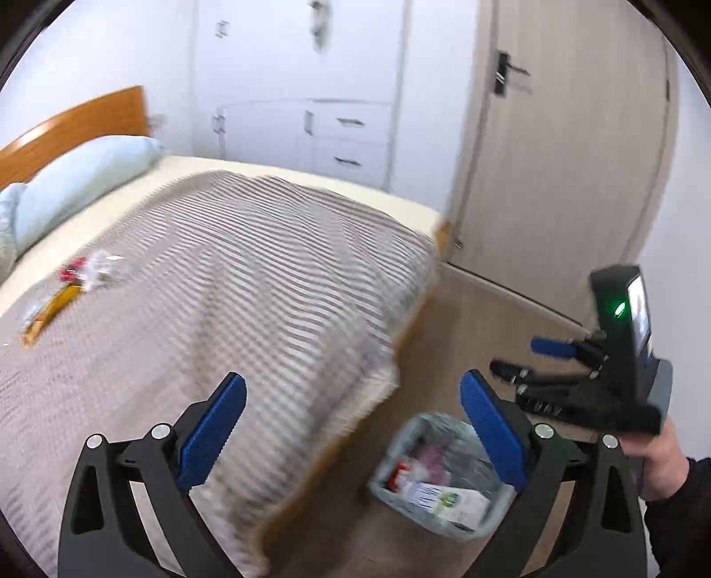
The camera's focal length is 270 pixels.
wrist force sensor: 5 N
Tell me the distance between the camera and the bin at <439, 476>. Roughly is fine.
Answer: 47 cm.
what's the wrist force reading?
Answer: The wrist force sensor reads 5 N.
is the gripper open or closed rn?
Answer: It's open
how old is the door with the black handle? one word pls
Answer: Unknown
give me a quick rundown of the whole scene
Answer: It's a bedroom with a bed under a striped grey cover, a light blue pillow near the wooden headboard and a few small items lying on top. A bin with some trash in it sits on the floor beside the bed, with white cabinets and a closed door behind. A hand on the right is holding a black device with a green light.
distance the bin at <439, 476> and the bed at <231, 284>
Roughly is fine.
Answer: 55 cm.
